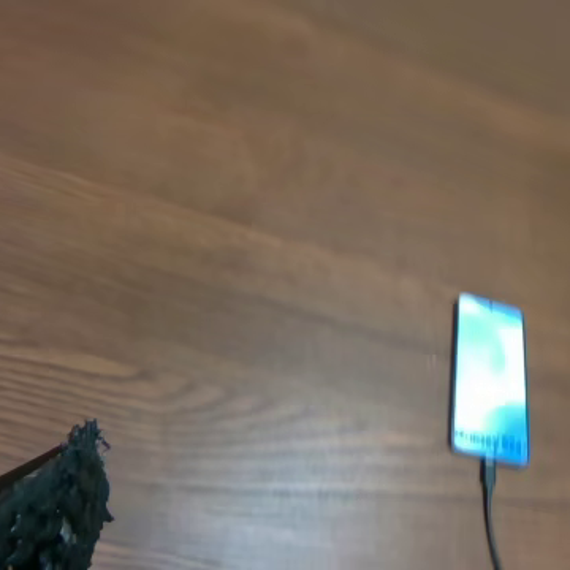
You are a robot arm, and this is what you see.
Compared with the jaws, the phone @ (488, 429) is off to the right.
The phone lies ahead of the gripper tips, along the gripper axis, by 28.5 cm.
